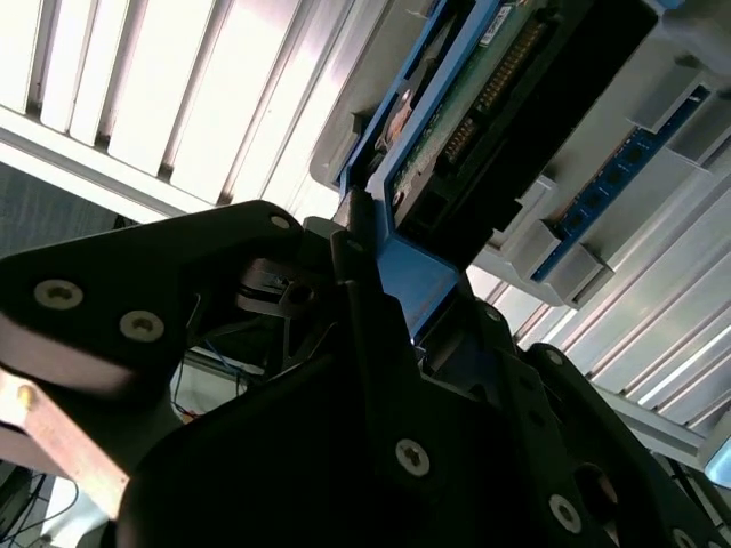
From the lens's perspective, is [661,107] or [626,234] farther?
[626,234]

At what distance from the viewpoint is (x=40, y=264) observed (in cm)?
7.2

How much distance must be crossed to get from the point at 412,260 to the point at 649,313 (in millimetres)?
292

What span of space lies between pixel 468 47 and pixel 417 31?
0.120 metres

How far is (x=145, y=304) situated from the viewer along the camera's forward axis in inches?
2.93

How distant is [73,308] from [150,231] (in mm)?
26

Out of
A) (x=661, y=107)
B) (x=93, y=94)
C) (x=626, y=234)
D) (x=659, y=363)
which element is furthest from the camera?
(x=659, y=363)

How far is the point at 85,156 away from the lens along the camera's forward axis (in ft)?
0.918

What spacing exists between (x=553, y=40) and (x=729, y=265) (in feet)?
1.012

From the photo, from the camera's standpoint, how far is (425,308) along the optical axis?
13.5 centimetres

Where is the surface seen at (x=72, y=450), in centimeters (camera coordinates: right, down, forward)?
(-4.3, 2.6, 6.6)

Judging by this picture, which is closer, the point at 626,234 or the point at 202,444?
the point at 202,444

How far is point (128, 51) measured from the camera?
9.83 inches

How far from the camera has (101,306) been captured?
2.77 inches

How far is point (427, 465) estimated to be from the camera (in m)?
0.066

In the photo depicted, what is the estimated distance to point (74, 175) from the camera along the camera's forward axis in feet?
0.933

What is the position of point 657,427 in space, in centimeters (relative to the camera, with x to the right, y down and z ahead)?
(26.4, 14.2, 40.3)
